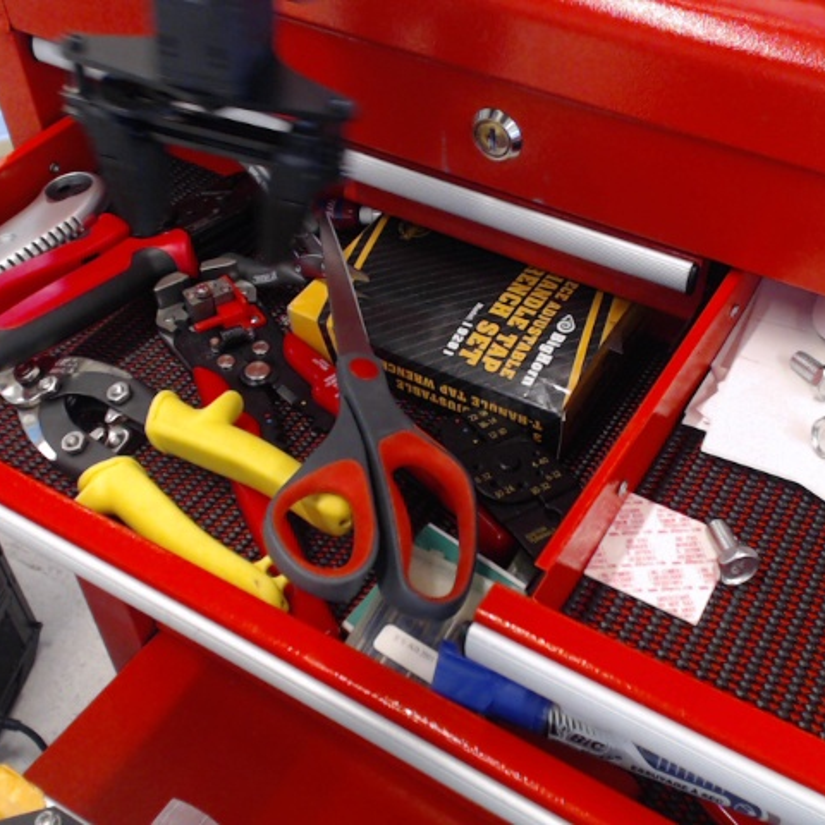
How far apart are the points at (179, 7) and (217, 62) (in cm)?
1.9
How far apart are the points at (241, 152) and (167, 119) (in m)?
0.03
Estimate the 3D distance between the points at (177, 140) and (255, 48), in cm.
4.4
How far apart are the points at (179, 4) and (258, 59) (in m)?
0.04
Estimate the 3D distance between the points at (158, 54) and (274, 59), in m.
0.04
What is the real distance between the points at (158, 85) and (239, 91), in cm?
2.7
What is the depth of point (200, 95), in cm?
33.7
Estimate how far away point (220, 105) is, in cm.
33.9
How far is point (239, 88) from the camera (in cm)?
33.6
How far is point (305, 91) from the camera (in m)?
0.35
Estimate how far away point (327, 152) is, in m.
0.35
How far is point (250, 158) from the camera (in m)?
0.36
